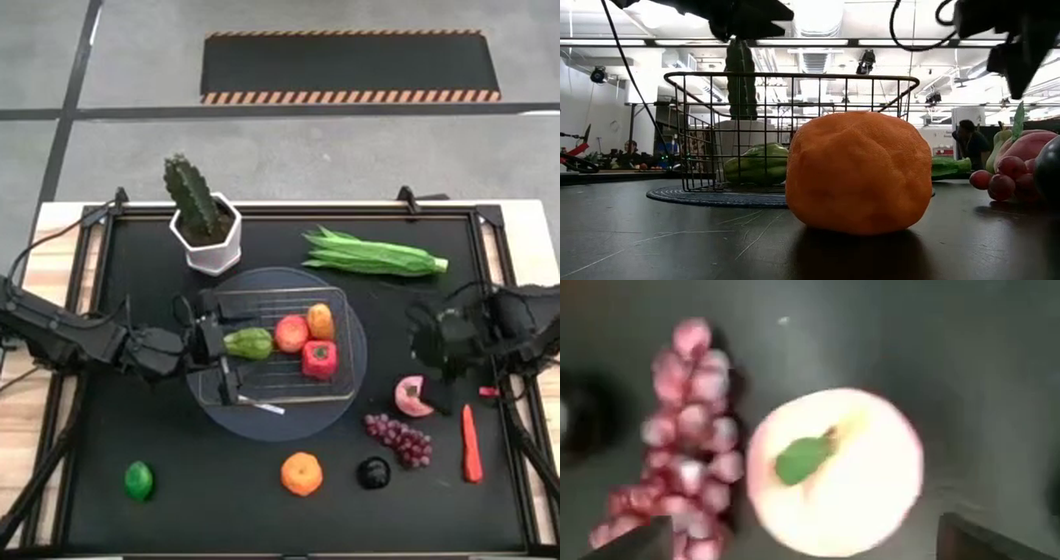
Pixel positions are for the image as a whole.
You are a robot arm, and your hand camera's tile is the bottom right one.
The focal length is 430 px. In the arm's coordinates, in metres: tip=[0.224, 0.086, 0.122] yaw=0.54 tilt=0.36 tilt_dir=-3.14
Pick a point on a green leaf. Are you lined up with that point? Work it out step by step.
Green leaf: at (802, 461)
Where the gripper would land: (844, 492)
Error right in the picture ≈ -0.015 m
Error up in the picture ≈ 0.012 m
Picture right, in the arm's axes = (cos(yaw), sin(yaw)) = (cos(0.54), sin(0.54)) = (0.858, 0.514)
Picture up, in the arm's axes = (-sin(yaw), cos(yaw)) = (-0.514, 0.858)
Move = error right × picture right + error up × picture up = -0.015 × (0.858, 0.514) + 0.012 × (-0.514, 0.858) = (-0.019, 0.003) m
Goal = tip + move = (0.224, 0.086) + (-0.019, 0.003) = (0.205, 0.089) m
Length of the move = √((-0.019)² + 0.003²) = 0.019 m
Lined up (within 0.02 m)? 0.019 < 0.02, so yes
